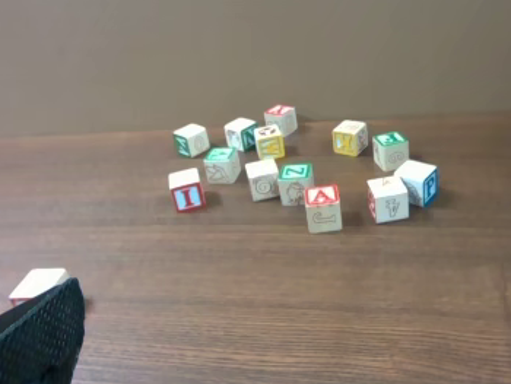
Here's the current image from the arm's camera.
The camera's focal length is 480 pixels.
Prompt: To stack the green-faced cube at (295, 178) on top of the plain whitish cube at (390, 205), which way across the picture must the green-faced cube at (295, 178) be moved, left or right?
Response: Right.

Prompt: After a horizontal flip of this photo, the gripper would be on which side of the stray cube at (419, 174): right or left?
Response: Right.

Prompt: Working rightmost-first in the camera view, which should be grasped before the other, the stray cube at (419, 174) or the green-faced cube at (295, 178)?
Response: The stray cube.

